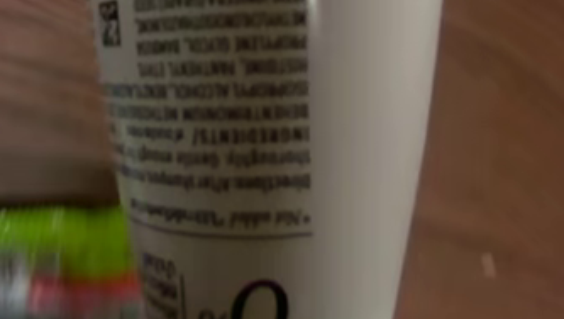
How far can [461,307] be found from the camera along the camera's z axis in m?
0.32

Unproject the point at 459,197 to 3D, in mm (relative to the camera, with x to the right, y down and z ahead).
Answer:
(101, 21, 316)

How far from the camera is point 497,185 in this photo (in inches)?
12.67

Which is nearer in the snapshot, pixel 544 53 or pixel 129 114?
pixel 129 114

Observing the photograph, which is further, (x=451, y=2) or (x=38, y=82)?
(x=451, y=2)

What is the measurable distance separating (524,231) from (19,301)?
27.0 cm

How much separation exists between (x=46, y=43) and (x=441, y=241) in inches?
9.13

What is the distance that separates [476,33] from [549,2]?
0.06 m

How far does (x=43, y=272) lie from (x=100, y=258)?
2.3 cm

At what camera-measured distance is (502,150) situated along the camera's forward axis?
0.32 meters

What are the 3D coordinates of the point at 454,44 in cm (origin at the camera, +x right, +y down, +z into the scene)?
(9.9, -6.6, 31.0)

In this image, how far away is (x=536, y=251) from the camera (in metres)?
0.33

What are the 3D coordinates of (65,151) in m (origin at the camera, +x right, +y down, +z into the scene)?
(-0.102, -0.004, 0.258)

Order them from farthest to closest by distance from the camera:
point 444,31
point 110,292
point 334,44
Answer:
point 444,31
point 110,292
point 334,44

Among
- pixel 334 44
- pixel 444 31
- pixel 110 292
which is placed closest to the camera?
pixel 334 44

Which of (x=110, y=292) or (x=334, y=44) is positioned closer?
(x=334, y=44)

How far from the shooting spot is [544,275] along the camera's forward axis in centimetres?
33.4

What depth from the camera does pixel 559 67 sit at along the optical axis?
33.0 cm

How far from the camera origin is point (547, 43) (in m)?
0.33

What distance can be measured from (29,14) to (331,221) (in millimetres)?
242

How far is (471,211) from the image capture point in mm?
318

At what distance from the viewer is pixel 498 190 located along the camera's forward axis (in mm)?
322
